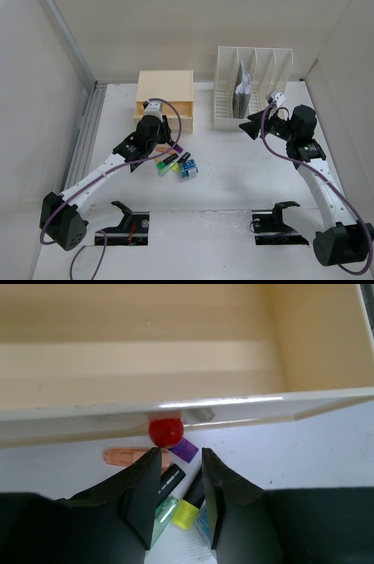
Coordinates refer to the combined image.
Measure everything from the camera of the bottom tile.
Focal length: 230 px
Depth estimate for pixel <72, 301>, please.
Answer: 16.0 centimeters
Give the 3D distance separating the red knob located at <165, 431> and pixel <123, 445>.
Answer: 20.8 centimeters
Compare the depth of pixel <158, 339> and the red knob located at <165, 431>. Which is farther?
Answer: Pixel <158, 339>
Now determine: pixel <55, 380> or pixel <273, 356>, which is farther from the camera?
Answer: Pixel <273, 356>
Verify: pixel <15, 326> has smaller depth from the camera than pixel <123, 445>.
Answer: Yes
